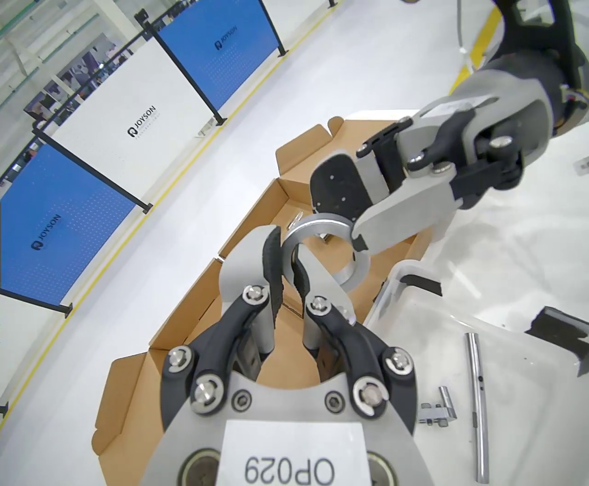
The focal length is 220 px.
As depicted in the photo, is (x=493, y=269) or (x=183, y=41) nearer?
(x=493, y=269)

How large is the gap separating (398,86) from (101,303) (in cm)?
317.6

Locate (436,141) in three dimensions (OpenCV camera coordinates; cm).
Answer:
(7.3, -5.2, 10.3)

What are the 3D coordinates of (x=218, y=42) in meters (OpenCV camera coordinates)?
(-0.797, -2.425, 2.457)

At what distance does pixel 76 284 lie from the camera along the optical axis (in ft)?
7.683

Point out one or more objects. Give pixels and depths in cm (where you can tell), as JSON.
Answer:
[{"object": "metal ring", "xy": [356, 270]}, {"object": "clear tray", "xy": [414, 293]}, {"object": "small fitting", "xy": [437, 409], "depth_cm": 22.5}, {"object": "rod", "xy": [477, 406], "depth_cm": 21.7}, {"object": "black clip", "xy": [558, 328]}]

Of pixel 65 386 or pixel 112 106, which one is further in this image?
pixel 112 106

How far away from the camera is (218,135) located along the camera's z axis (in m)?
2.652

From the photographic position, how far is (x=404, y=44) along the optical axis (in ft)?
6.107

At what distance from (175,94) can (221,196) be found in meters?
1.476

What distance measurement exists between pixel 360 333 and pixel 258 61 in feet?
12.567

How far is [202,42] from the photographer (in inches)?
92.27

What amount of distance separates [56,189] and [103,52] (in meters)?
2.487

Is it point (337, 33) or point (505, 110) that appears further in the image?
point (337, 33)

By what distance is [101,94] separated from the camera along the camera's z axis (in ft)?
6.266

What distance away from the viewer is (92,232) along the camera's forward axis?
7.497ft

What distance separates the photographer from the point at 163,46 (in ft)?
6.918

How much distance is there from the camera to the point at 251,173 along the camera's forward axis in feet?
6.284
